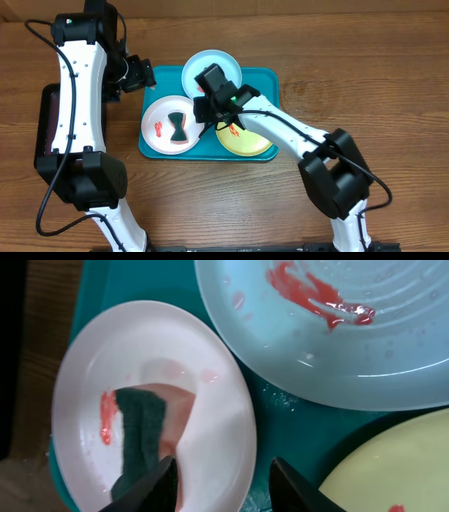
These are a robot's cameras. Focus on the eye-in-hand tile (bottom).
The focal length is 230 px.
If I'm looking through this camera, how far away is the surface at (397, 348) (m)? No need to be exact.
0.12 metres

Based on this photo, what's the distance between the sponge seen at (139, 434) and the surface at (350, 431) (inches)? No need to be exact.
5 inches

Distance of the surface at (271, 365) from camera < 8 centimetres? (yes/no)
No

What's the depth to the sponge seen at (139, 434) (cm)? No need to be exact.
15 centimetres

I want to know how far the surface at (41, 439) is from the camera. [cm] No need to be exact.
25 centimetres

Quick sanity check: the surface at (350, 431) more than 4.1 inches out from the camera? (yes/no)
Yes

